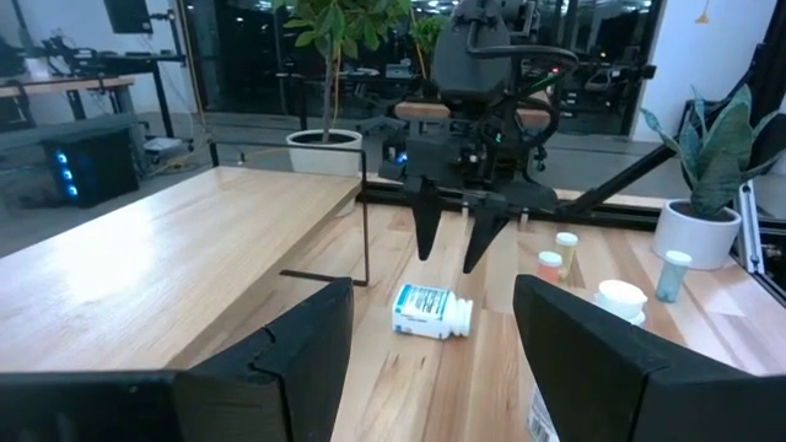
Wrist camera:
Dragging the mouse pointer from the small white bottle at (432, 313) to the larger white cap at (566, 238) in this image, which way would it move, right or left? right
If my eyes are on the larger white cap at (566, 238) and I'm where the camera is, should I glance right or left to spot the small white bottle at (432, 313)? left
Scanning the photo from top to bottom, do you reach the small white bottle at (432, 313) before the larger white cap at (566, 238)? no
